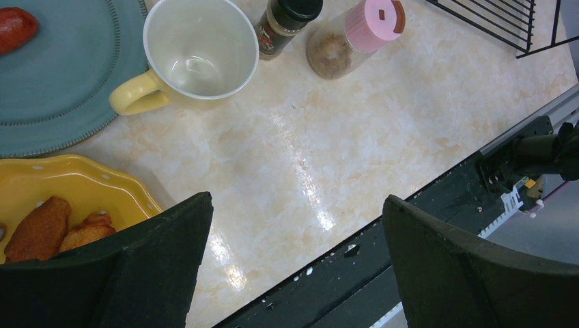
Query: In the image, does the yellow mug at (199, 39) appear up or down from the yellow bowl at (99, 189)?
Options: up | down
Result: up
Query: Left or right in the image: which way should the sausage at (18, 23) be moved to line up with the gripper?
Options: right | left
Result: right
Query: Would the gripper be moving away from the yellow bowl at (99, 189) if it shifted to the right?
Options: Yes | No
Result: Yes
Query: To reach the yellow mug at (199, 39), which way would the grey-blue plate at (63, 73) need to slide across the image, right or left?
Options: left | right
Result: right
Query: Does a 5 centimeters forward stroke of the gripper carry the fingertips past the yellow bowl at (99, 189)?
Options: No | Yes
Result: No
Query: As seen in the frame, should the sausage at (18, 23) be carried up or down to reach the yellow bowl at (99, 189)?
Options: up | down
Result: down
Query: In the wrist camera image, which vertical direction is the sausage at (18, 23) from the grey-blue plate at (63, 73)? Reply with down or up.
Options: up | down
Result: up
